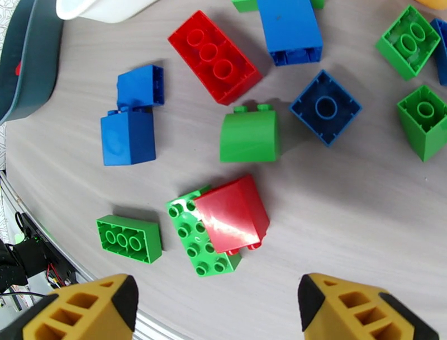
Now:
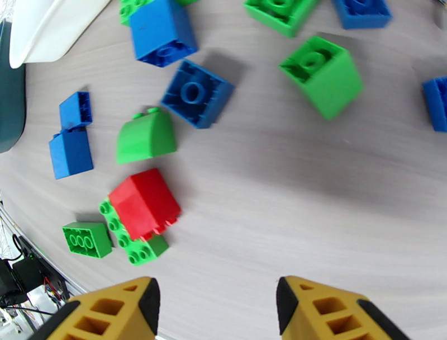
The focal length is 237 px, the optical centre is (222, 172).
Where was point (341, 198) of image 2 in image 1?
[413, 227]
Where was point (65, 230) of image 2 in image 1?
[100, 224]
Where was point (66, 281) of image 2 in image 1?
[77, 272]
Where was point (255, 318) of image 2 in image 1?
hidden
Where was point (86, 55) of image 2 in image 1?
[163, 25]
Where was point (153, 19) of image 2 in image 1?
[293, 15]
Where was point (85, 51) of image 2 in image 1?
[162, 20]
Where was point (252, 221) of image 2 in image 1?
[340, 240]
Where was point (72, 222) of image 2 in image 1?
[108, 215]
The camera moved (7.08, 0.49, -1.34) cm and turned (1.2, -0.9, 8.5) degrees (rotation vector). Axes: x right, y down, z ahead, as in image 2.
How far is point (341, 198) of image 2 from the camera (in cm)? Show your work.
Match in image 1: (413, 227)
Lens distortion: too large to triangulate
Estimated depth: about 13.1 cm
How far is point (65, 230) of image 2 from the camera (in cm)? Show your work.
Match in image 1: (100, 224)
Lens distortion: too large to triangulate
Estimated depth: about 21.1 cm
